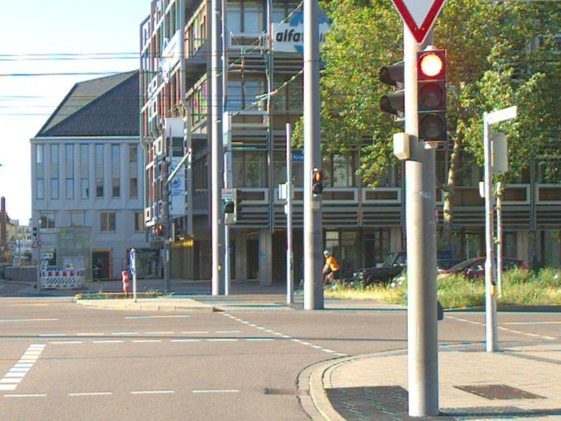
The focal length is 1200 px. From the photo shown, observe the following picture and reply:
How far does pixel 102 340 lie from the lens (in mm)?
20608

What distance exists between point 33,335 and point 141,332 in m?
2.07

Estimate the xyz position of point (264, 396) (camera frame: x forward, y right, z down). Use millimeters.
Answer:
(12971, -171, 1905)

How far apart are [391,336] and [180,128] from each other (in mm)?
45941

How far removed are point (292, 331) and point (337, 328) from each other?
129 centimetres

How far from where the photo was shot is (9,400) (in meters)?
12.2

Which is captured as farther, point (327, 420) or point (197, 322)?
point (197, 322)

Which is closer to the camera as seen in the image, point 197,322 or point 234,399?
point 234,399

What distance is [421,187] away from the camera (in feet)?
227

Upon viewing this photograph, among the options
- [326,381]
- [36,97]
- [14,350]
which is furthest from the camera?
[36,97]

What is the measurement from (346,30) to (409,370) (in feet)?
148

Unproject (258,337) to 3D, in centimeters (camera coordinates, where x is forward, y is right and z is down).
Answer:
(2143, -40, 216)

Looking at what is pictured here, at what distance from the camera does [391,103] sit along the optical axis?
61515 millimetres

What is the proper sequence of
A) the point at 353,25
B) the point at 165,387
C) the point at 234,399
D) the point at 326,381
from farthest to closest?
the point at 353,25, the point at 326,381, the point at 165,387, the point at 234,399

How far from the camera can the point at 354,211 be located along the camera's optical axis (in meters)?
68.2

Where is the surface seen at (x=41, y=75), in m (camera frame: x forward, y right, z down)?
(36.67, -7.34, -3.97)

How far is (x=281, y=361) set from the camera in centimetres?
1701

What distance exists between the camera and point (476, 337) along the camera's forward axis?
2220cm

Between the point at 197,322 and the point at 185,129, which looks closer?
the point at 197,322

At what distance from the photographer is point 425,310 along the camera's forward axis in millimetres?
28915

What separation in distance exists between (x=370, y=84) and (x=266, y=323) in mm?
37612

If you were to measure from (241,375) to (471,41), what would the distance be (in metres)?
44.0

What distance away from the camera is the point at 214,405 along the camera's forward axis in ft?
39.8
